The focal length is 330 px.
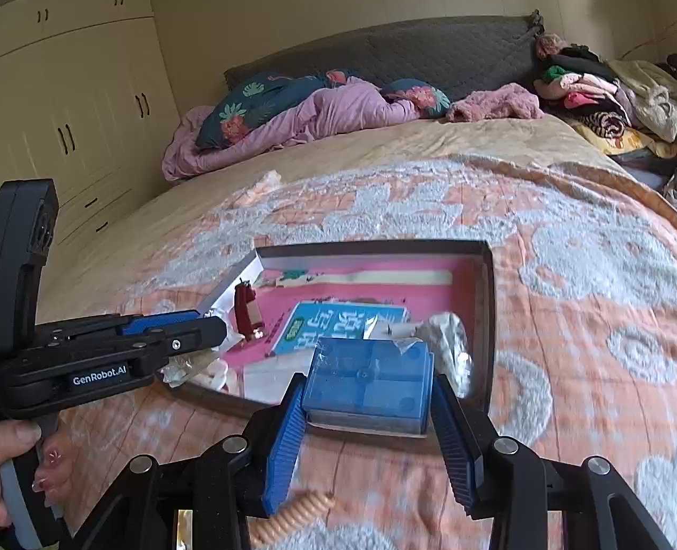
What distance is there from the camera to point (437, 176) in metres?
0.635

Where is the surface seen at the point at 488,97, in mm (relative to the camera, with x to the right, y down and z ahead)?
(640, -809, 1187)

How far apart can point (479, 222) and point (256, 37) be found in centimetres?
246.1

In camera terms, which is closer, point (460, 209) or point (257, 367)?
point (257, 367)

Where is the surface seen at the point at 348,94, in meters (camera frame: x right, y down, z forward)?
(0.030, -0.842, 1.354)

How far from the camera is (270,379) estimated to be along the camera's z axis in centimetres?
26.3

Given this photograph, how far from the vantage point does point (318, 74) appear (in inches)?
66.15

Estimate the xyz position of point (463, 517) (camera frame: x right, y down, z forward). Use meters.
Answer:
(0.073, 0.146, 0.146)

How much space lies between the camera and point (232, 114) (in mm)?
1372

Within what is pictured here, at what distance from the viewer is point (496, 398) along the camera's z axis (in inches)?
8.19

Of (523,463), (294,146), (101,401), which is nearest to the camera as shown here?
(523,463)

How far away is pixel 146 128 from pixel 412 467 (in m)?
2.969

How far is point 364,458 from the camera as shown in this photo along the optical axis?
0.657 feet

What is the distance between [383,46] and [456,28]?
462 millimetres

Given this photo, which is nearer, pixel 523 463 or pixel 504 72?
pixel 523 463

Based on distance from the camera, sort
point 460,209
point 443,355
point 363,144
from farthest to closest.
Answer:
point 363,144 → point 460,209 → point 443,355

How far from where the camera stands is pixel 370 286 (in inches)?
14.43

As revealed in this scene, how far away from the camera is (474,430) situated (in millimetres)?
74

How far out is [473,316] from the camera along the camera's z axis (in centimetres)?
28.6

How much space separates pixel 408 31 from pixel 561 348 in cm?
204.2

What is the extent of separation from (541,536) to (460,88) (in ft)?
6.687

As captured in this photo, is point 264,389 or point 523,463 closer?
point 523,463

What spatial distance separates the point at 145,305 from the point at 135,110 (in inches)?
100.89
